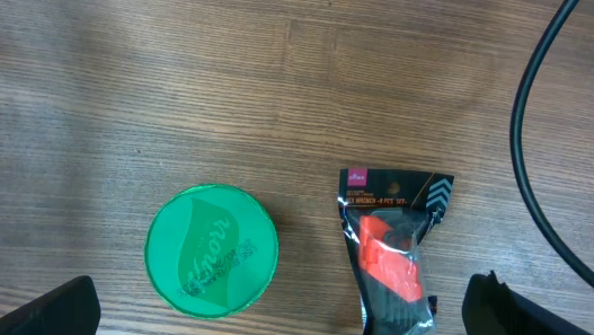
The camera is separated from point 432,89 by thirty centimetres.
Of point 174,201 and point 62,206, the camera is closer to point 174,201.
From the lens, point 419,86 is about twenty-nine centimetres away.
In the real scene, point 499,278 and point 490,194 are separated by seven centimetres, point to point.
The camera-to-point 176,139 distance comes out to twenty-six centimetres.
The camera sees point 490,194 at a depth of twenty-nine centimetres.
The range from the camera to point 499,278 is twenty-nine centimetres.
